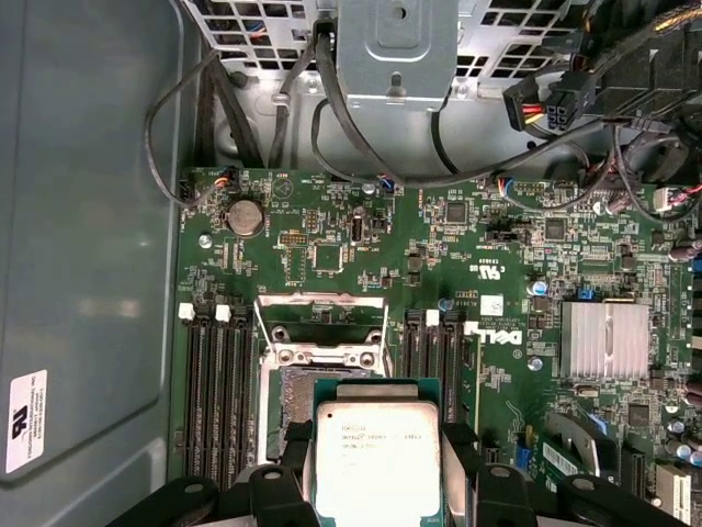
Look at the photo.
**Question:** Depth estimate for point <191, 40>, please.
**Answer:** approximately 25.5 centimeters

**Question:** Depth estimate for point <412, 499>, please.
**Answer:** approximately 13.9 centimeters

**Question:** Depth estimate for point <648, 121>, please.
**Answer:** approximately 21.2 centimeters

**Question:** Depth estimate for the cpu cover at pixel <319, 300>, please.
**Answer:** approximately 25.2 centimeters

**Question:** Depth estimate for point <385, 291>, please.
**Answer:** approximately 25.2 centimeters

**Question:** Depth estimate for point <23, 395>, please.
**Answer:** approximately 14.1 centimeters

